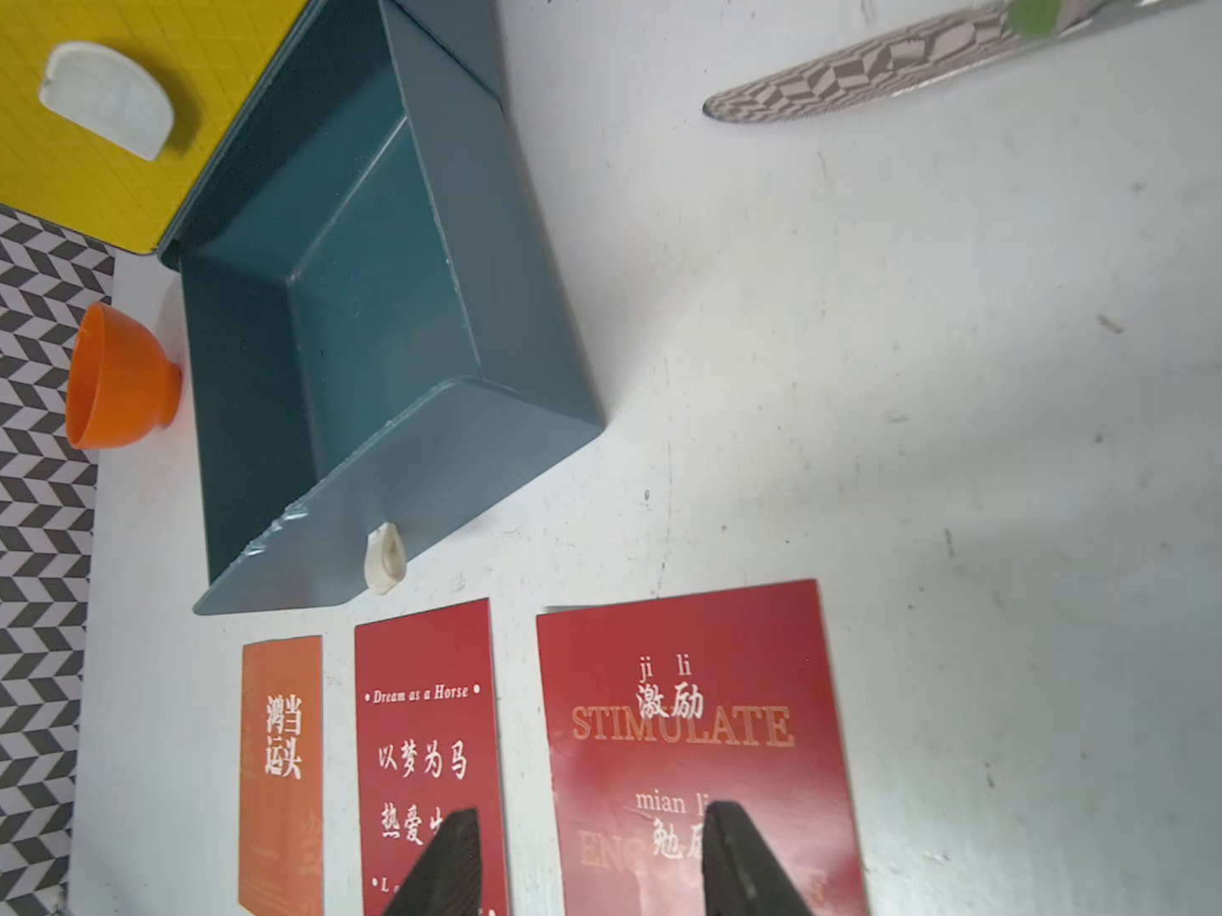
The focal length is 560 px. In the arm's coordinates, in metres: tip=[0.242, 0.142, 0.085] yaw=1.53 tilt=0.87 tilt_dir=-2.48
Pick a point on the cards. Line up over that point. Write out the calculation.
Cards: at (420, 730)
Going straight down, the gripper lands at: (738, 737)
Error right in the picture ≈ -0.135 m
Error up in the picture ≈ -0.018 m
Picture right, in the arm's axes = (cos(yaw), sin(yaw)) = (cos(1.53), sin(1.53)) = (0.041, 0.999)
Picture up, in the arm's axes = (-sin(yaw), cos(yaw)) = (-0.999, 0.041)
Move = error right × picture right + error up × picture up = -0.135 × (0.041, 0.999) + (-0.018) × (-0.999, 0.041) = (0.012, -0.136) m
New position = tip + move = (0.242, 0.142) + (0.012, -0.136) = (0.254, 0.006) m
Length of the move = √(0.012² + (-0.136)²) = 0.137 m
Lined up to begin with (within 0.02 m)? 0.137 ≥ 0.02, so no
